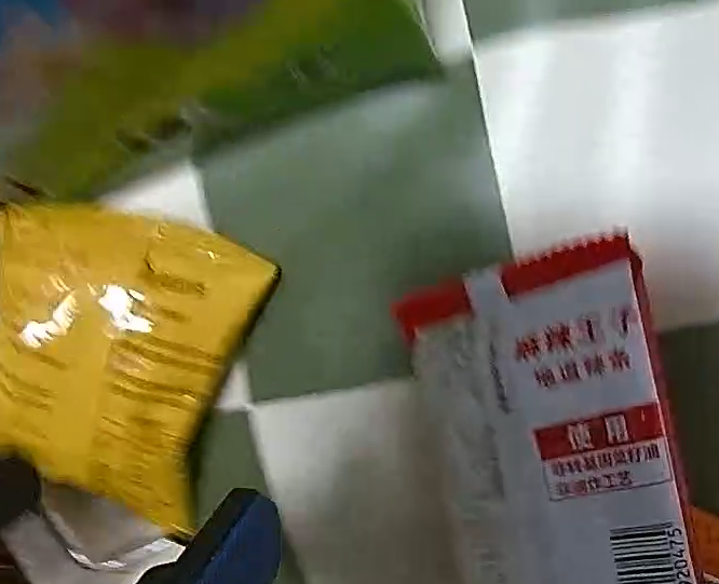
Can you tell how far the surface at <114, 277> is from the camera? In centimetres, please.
The surface at <114, 277> sits 16.7 cm from the camera.
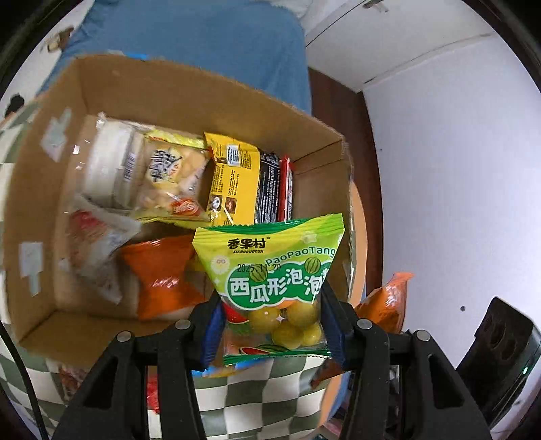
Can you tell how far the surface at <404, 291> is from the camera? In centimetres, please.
The surface at <404, 291> sits 12.4 cm from the camera.
